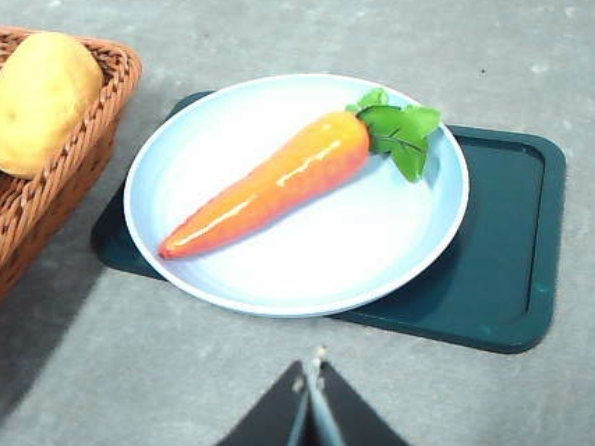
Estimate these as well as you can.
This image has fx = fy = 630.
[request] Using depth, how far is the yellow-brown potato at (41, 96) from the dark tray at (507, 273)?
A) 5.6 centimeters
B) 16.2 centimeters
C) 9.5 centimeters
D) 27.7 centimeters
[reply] D
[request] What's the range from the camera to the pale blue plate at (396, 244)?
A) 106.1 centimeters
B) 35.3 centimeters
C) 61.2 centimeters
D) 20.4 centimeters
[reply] B
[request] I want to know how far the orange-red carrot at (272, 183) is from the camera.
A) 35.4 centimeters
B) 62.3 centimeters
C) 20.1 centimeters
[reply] A
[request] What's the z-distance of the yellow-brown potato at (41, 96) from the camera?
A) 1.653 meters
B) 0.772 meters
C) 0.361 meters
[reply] C
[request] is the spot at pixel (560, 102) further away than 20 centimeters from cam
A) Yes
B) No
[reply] A
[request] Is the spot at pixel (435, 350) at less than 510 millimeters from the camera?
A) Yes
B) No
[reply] A
